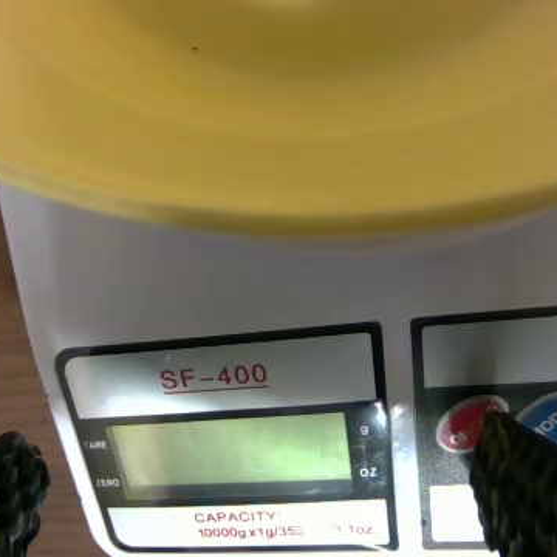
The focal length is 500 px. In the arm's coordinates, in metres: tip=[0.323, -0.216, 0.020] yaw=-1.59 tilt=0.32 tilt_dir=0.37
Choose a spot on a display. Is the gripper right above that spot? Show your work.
Display: at (226, 454)
Going straight down, the gripper lands at: (256, 431)
Offset right in the image ≈ -0.007 m
Offset up in the image ≈ -0.006 m
Image right, in the arm's axes = (cos(yaw), sin(yaw)) = (cos(-1.59), sin(-1.59)) = (-0.019, -1.000)
Image up, in the arm's axes = (-sin(yaw), cos(yaw)) = (1.000, -0.019)
Move = offset right * image right + offset up * image up = -0.007 * (-0.019, -1.000) + (-0.006) * (1.000, -0.019) = (-0.006, 0.007) m
New position = tip + move = (0.323, -0.216) + (-0.006, 0.007) = (0.317, -0.209) m
Distance to move = sqrt((-0.006)^2 + 0.007^2) = 0.009 m
Lined up (within 0.02 m)? 0.009 < 0.02, so yes
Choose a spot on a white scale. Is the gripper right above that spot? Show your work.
White scale: at (218, 279)
Going straight down, the gripper lands at: (256, 431)
Offset right in the image ≈ -0.008 m
Offset up in the image ≈ 0.034 m
Image right, in the arm's axes = (cos(yaw), sin(yaw)) = (cos(-1.59), sin(-1.59)) = (-0.019, -1.000)
Image up, in the arm's axes = (-sin(yaw), cos(yaw)) = (1.000, -0.019)
Move = offset right * image right + offset up * image up = -0.008 * (-0.019, -1.000) + 0.034 * (1.000, -0.019) = (0.034, 0.007) m
New position = tip + move = (0.323, -0.216) + (0.034, 0.007) = (0.357, -0.209) m
Distance to move = sqrt(0.034^2 + 0.007^2) = 0.035 m
Lined up (within 0.02 m)? 0.035 >= 0.02, so no
